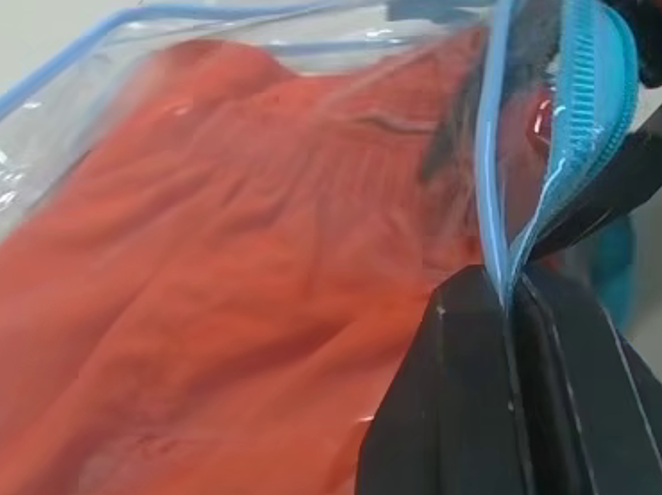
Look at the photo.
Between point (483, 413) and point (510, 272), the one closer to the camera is point (483, 413).
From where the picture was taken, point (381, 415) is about 7 cm away.
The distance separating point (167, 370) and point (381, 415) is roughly 9 cm.
